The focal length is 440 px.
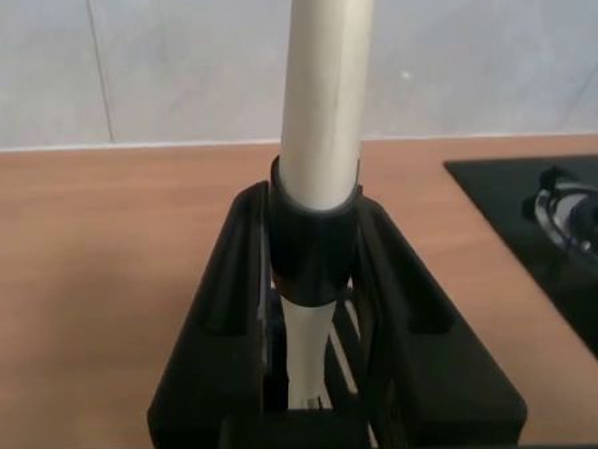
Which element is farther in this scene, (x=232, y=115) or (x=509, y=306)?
(x=232, y=115)

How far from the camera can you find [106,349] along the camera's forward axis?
0.384 metres

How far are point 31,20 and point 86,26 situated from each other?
0.200ft

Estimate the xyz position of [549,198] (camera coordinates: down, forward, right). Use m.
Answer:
(-0.040, 0.673, 0.383)

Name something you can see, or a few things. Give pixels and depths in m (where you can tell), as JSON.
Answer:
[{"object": "wooden counter", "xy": [10, 274], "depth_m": 0.419}, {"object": "cream handle", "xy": [321, 88]}, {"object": "tiled wall", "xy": [51, 60], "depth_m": 0.525}]

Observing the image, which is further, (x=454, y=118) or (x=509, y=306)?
(x=454, y=118)

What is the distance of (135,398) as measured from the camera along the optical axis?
0.357 m

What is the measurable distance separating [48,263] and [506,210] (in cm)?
61.6

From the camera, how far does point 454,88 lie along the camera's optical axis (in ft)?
2.396

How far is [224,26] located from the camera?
554 millimetres

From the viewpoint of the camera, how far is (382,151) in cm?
72.1

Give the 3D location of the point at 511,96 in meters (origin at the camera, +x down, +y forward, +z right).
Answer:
(-0.228, 0.778, 0.378)

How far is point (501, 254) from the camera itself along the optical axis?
58.5 centimetres

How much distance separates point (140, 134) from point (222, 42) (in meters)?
0.186

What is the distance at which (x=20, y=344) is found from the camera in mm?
371

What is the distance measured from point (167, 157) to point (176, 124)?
6.5cm

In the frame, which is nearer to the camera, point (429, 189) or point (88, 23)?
point (88, 23)

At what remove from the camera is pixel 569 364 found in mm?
475
